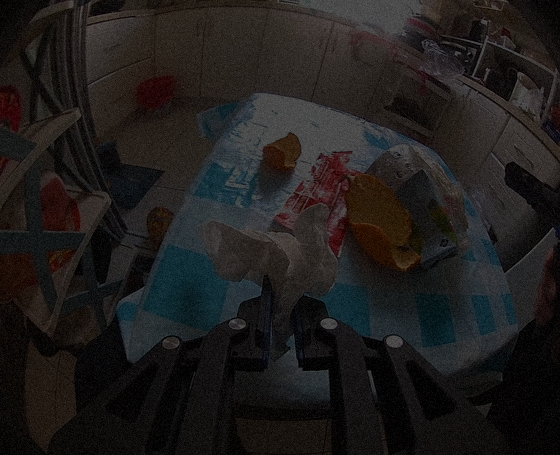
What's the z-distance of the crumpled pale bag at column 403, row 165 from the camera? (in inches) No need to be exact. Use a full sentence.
The estimated depth of the crumpled pale bag at column 403, row 165 from the camera is 8 inches.
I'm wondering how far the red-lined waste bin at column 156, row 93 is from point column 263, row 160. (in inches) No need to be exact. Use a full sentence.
A string stretched from point column 263, row 160 to the red-lined waste bin at column 156, row 93 would measure 48 inches.
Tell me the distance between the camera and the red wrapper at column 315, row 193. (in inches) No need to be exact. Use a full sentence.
Seen from the camera, the red wrapper at column 315, row 193 lies at a depth of 9 inches.
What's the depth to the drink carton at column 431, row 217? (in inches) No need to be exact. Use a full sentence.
The camera sees the drink carton at column 431, row 217 at a depth of 7 inches.
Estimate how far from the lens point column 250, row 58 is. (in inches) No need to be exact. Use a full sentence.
The image puts point column 250, row 58 at a depth of 39 inches.
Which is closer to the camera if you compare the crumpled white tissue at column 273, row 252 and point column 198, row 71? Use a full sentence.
Of point column 198, row 71 and the crumpled white tissue at column 273, row 252, the one nearer the lens is the crumpled white tissue at column 273, row 252.
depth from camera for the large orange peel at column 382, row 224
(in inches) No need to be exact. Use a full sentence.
The large orange peel at column 382, row 224 is at a depth of 7 inches.
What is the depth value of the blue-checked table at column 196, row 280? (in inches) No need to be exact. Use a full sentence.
As far as I can tell, the blue-checked table at column 196, row 280 is 6 inches from the camera.
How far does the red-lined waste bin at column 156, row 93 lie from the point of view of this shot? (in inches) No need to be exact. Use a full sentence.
In this image, the depth of the red-lined waste bin at column 156, row 93 is roughly 37 inches.
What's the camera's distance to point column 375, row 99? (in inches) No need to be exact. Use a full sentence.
Relative to the camera, point column 375, row 99 sits at a depth of 42 inches.
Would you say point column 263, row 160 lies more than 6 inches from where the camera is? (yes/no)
Yes.
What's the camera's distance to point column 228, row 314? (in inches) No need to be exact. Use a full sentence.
The z-distance from the camera to point column 228, row 314 is 5 inches.
